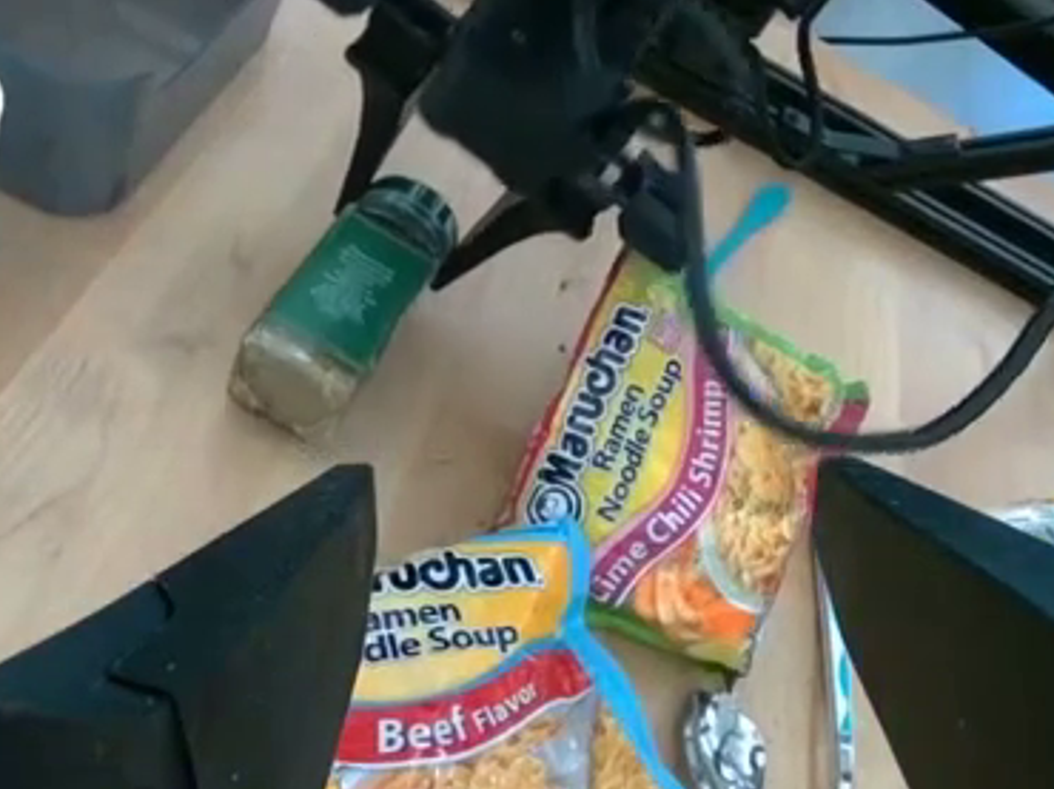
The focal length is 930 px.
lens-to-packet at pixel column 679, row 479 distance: 14 in
